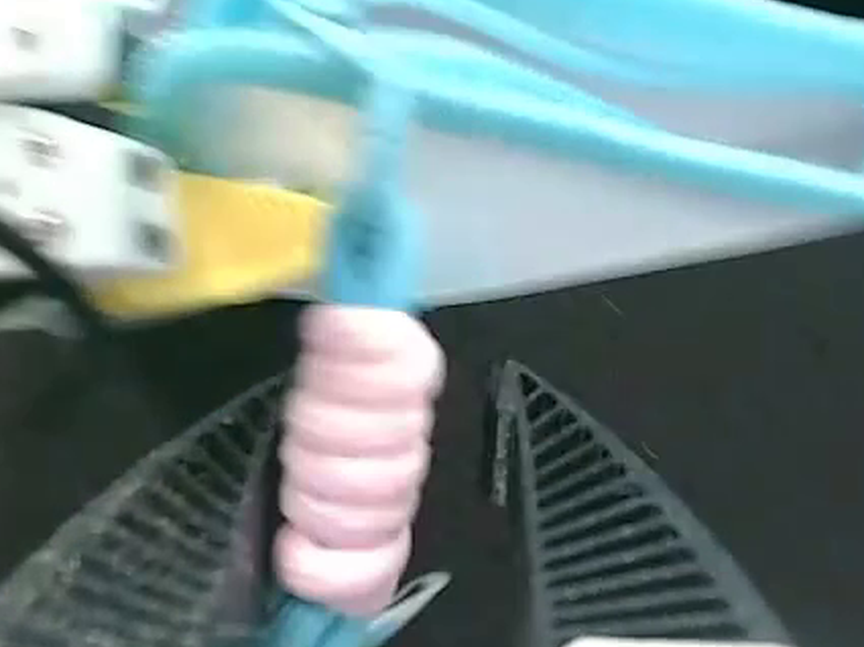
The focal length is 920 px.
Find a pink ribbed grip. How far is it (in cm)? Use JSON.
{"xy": [358, 409], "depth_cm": 11.6}
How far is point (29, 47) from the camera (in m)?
0.126
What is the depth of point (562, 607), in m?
0.085
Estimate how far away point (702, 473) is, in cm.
33.3
